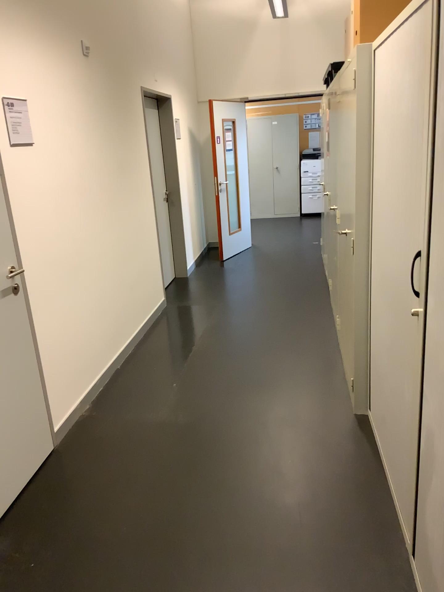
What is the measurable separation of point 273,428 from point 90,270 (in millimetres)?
1511

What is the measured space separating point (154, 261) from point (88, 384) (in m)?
1.85

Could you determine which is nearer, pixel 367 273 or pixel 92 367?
pixel 367 273

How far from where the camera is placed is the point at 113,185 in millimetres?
3613

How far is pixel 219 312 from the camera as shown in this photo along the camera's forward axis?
4.61m

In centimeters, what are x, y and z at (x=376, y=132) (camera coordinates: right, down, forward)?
(67, -68, 212)

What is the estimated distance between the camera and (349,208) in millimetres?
2861

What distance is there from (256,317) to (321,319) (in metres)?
0.57

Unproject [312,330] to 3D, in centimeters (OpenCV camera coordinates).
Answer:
(74, 34, 401)

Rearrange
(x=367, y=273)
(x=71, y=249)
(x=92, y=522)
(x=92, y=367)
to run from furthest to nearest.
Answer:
(x=92, y=367), (x=71, y=249), (x=367, y=273), (x=92, y=522)

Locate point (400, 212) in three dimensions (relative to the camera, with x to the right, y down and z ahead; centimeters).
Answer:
(61, -26, 167)

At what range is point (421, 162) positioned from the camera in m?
1.46

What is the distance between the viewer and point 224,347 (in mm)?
3826

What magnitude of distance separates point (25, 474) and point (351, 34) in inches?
107

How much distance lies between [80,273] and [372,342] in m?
1.77

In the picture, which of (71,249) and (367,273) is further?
(71,249)

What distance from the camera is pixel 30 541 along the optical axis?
202cm

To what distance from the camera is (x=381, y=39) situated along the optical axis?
6.36 ft

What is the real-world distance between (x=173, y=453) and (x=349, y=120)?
2121 mm

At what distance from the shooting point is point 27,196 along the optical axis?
2.44m

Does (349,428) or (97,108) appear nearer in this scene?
(349,428)

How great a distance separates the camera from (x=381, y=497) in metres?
2.13

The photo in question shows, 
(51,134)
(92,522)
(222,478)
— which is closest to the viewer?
(92,522)
